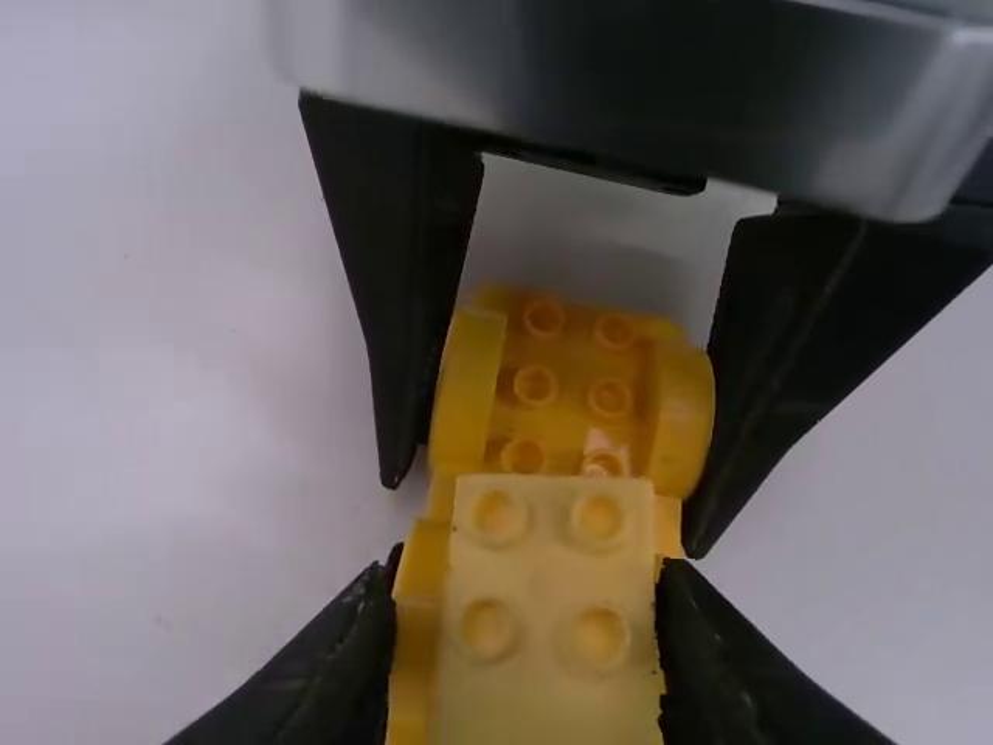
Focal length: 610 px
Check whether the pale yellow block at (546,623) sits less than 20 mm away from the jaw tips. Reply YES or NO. YES
